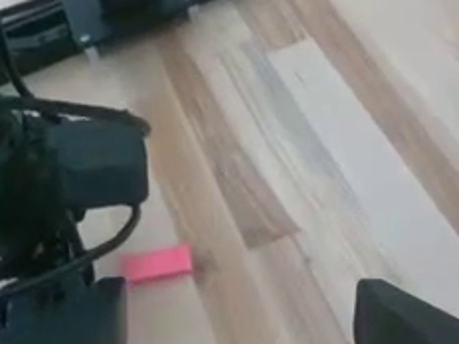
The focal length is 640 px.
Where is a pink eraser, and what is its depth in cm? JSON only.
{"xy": [165, 263], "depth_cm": 46.3}
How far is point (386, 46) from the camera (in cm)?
54.9
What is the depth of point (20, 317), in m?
0.333
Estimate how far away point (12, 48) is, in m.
0.627
